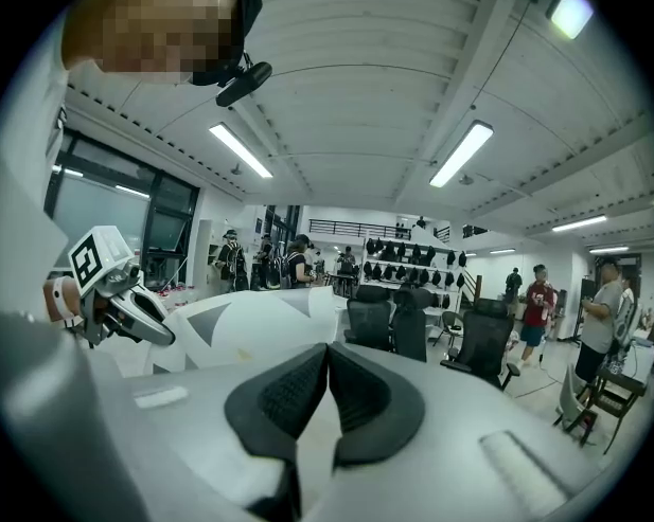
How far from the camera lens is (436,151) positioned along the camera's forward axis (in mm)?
1613

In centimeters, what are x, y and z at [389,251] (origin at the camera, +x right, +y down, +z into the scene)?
(113.1, -17.4, 277.8)

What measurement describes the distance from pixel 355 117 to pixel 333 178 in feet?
4.924

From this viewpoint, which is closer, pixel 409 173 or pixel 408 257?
pixel 409 173

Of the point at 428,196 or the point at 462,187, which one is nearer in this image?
the point at 462,187

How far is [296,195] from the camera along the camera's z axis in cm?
368.1

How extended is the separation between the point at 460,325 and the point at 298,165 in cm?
417.6

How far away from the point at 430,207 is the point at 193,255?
5226mm

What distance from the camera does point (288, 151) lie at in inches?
84.32

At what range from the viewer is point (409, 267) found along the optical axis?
2678 millimetres

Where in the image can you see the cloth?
(254, 322)

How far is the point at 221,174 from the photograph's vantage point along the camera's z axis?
9.291 feet

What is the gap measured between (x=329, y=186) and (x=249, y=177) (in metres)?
1.731

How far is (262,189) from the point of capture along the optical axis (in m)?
3.561

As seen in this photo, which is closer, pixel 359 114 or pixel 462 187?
pixel 359 114

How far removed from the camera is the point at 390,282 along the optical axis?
2799 mm

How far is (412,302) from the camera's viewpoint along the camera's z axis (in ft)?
2.844

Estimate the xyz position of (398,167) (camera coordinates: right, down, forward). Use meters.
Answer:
(1.122, -1.482, 2.205)
